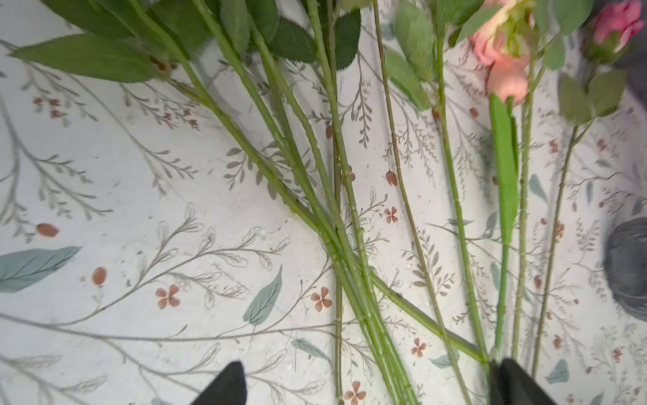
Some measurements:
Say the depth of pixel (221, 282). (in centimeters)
Estimated at 20.4 cm.

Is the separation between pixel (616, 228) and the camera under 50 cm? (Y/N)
Y.

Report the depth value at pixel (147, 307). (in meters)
That's 0.192 m.

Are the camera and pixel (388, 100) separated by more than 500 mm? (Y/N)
N.

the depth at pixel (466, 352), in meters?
That's 0.245 m.

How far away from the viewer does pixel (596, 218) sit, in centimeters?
Somewhere near 32.7 cm.

